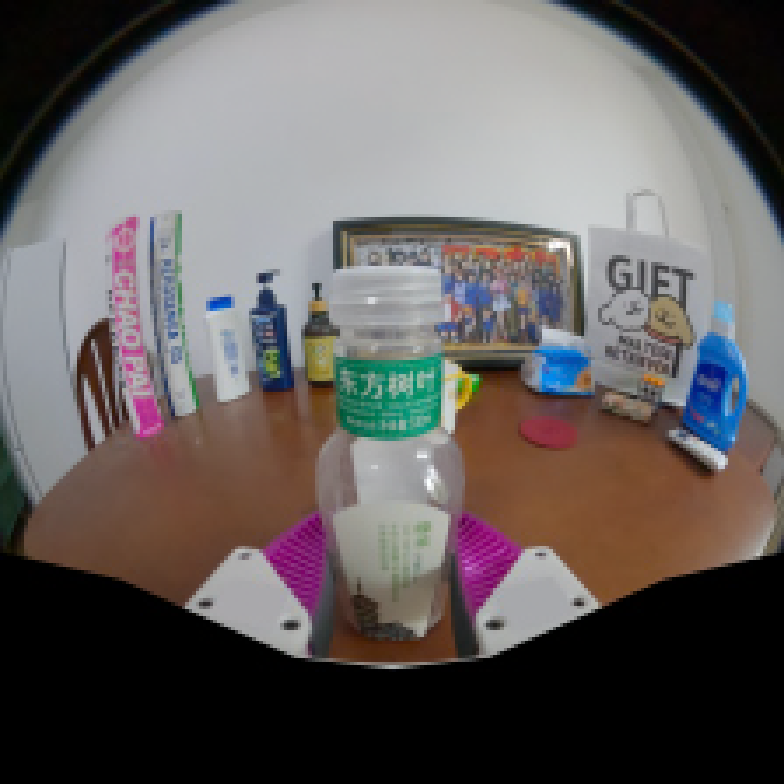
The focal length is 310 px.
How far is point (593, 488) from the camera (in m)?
0.27
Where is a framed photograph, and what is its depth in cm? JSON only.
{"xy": [502, 285], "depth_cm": 63.8}
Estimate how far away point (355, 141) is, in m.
0.56
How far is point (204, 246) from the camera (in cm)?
62.3
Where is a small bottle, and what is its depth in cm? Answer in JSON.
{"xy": [320, 337], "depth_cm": 55.7}
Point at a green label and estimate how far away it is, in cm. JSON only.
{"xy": [386, 400], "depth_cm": 9.4}
